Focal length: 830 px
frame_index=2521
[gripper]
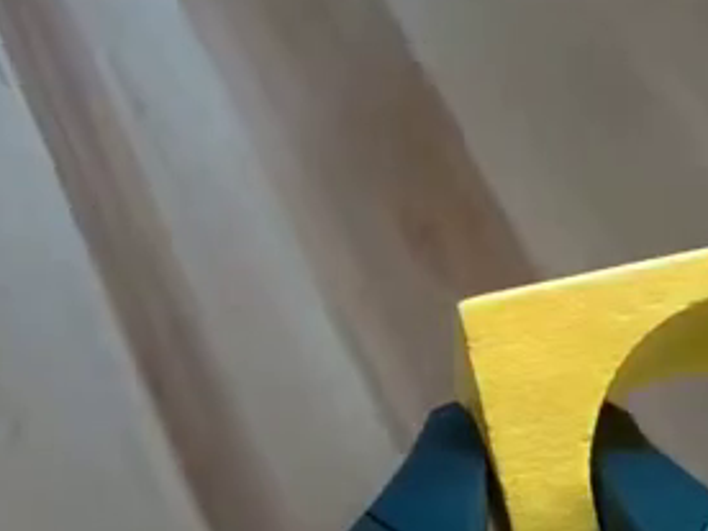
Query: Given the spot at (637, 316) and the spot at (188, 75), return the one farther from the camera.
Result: spot at (188, 75)
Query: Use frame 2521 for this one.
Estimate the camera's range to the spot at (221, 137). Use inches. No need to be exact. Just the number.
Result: 8
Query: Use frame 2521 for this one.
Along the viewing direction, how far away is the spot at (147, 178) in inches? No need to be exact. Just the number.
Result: 8
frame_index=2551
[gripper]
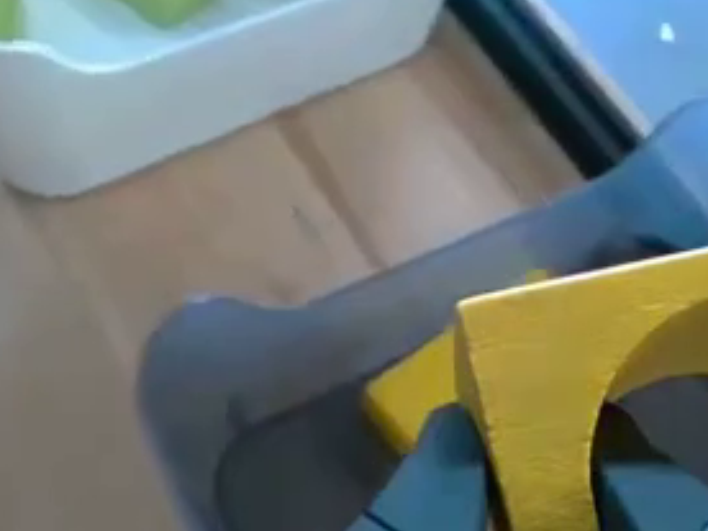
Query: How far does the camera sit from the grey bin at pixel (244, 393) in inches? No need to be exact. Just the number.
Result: 11
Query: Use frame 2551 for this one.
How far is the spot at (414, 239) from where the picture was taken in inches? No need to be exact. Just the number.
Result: 12
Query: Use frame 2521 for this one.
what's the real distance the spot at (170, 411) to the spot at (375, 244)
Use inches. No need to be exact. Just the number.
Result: 2
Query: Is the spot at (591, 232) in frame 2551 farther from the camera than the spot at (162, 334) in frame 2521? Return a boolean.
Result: True
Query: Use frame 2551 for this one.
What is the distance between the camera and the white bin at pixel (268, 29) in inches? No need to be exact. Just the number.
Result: 11
